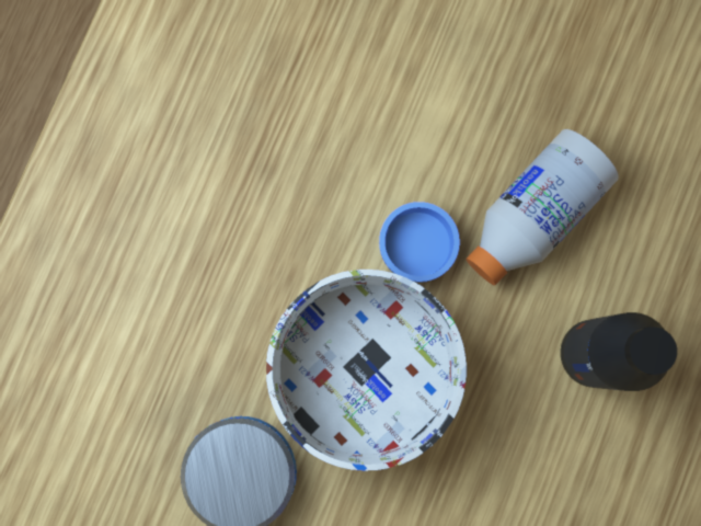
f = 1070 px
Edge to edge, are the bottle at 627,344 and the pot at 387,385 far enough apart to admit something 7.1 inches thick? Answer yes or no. No.
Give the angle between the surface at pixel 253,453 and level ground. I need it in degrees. 0
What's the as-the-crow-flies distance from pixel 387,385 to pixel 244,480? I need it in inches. 5.1
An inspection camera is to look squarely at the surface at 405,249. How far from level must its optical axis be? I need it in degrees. 90
